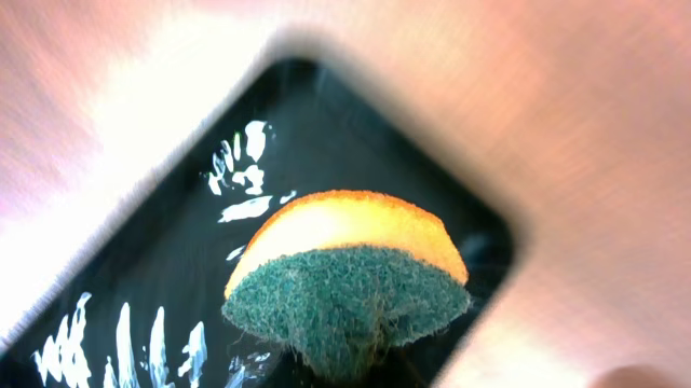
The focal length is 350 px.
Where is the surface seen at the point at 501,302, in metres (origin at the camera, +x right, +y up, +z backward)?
(0.110, -0.076, -0.248)

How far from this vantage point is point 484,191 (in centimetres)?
25.3

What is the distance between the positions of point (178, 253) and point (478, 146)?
0.712ft

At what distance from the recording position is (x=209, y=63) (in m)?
0.233

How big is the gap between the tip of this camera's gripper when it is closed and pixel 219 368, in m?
0.161

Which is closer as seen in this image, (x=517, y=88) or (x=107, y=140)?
(x=107, y=140)

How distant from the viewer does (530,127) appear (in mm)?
263

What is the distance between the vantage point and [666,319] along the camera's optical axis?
266mm

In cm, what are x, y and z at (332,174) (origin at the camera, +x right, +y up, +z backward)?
(-1.0, 1.4, -23.4)

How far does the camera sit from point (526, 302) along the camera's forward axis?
0.823 ft

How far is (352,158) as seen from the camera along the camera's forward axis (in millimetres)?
237

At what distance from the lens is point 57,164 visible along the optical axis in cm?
21.4

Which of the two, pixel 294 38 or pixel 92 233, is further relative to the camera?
pixel 294 38

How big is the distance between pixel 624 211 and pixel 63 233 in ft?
1.285

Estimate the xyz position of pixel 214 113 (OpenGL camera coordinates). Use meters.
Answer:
(-0.087, 0.054, -0.230)

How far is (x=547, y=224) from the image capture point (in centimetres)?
25.8

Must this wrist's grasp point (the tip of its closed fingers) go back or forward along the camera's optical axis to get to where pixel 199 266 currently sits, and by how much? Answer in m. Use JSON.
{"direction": "forward", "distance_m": 0.122}

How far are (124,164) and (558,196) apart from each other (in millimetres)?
303

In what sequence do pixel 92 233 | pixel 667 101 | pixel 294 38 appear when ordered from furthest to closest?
1. pixel 667 101
2. pixel 294 38
3. pixel 92 233

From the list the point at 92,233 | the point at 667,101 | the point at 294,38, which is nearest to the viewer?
the point at 92,233

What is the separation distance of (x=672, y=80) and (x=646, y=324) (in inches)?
7.79

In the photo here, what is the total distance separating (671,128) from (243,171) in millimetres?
336

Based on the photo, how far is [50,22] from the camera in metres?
0.222

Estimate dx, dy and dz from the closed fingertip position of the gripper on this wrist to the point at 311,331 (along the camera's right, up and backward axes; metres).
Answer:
(-0.006, 0.006, 0.024)

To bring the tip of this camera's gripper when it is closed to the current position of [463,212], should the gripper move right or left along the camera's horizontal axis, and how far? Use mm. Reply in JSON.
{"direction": "right", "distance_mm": 84}

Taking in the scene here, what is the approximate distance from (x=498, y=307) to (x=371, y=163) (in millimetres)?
136
